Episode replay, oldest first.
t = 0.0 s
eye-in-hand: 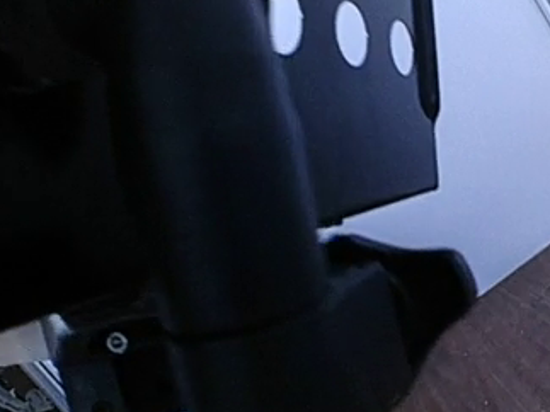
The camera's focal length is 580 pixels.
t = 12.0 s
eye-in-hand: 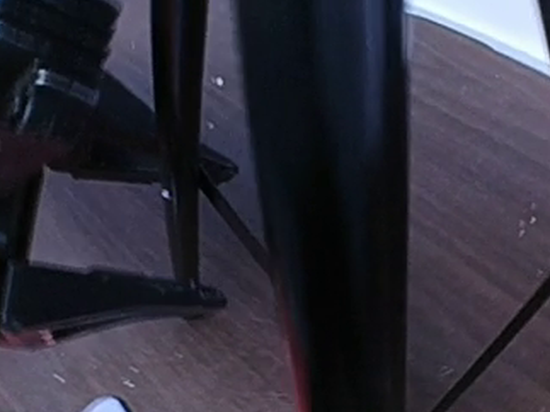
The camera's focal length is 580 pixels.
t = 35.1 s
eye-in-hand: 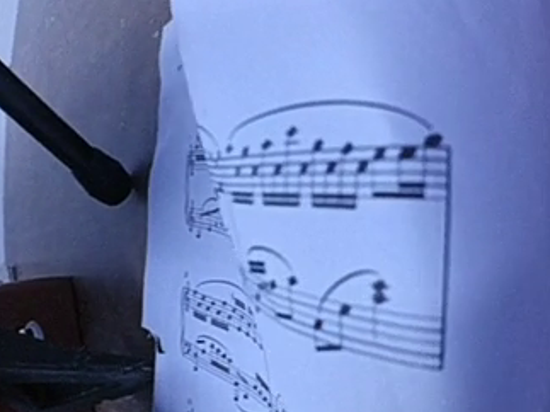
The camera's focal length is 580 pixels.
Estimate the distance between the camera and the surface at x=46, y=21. 47.8 cm
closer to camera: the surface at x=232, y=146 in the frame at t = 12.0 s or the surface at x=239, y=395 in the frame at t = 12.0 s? The surface at x=239, y=395 in the frame at t = 12.0 s
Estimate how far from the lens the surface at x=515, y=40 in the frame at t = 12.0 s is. 45.5 cm
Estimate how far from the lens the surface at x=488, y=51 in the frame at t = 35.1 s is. 6.4 cm
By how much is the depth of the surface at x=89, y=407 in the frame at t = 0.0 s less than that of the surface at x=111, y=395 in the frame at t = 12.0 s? 13.2 cm
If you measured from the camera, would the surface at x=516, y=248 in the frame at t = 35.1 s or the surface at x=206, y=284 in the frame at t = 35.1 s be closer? The surface at x=516, y=248 in the frame at t = 35.1 s
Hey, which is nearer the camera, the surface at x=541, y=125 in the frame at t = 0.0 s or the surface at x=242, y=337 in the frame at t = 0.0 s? The surface at x=242, y=337 in the frame at t = 0.0 s
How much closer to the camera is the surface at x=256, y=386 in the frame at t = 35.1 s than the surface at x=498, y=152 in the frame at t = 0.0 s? 70.2 cm
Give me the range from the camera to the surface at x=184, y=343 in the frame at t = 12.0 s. 32.9 cm
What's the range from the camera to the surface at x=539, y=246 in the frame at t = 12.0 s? 32.6 cm
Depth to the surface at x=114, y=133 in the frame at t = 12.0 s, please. 21.5 cm
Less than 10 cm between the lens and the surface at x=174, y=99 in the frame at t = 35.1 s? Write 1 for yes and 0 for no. 0
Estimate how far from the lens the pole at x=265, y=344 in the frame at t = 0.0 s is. 5.6 cm
